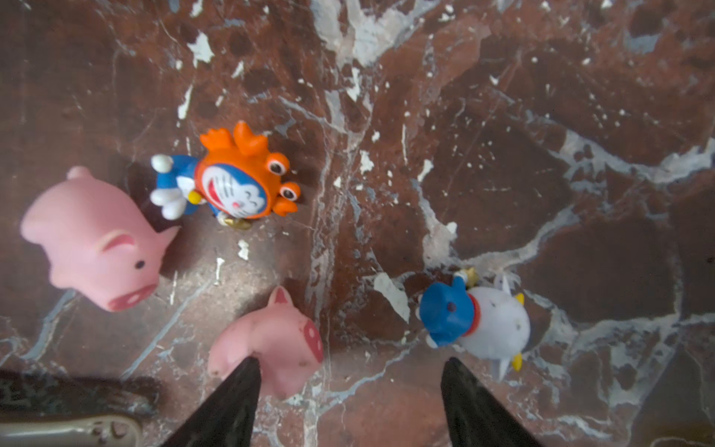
From the camera's angle, does the orange-headed figurine head right if it's pushed away from the pink pig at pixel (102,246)? Format: JSON
Answer:
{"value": "yes"}
Suppose a coordinate system puts the pink pig at a lower x than the orange-headed figurine. Toward which image side, left or right, does x increase? Format: JSON
Answer:
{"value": "right"}
